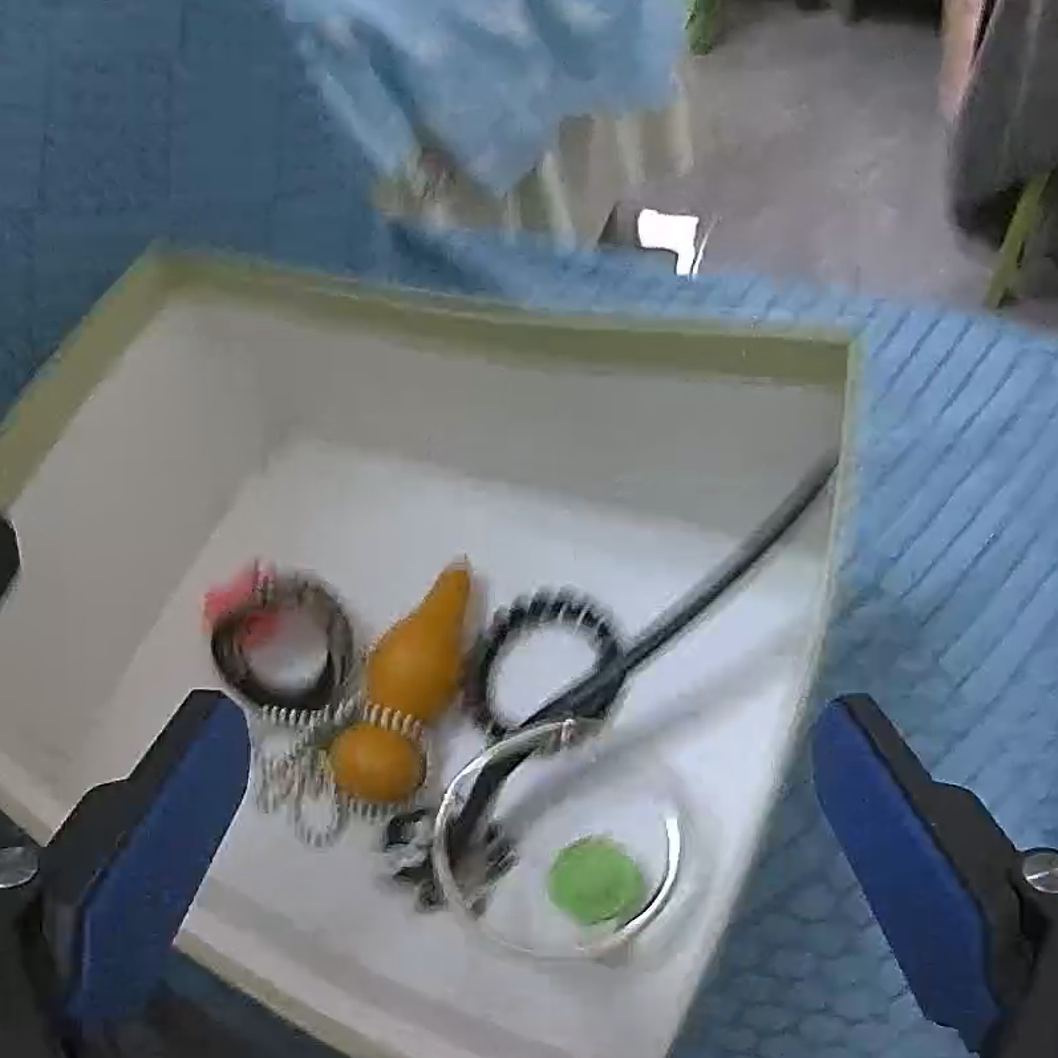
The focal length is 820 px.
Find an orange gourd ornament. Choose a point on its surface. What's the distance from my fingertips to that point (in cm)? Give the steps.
Where the fingertips would meet: at (525, 705), depth ≈ 12.9 cm
Orange gourd ornament: at (413, 669), depth ≈ 25.0 cm
Ahead = object depth − fingertip depth = 25.0 − 12.9 = 12.1 cm
Right of the fingertips ≈ -3.4 cm
Down from the fingertips ≈ 2.3 cm
Distance = √(ahead² + right² + down²) = √(12.1² + (-3.4)² + 2.3²) = 12.8 cm
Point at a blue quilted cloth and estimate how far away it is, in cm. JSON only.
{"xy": [502, 9], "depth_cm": 46.3}
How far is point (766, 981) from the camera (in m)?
0.189
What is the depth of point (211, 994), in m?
0.210
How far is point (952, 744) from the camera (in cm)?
21.5
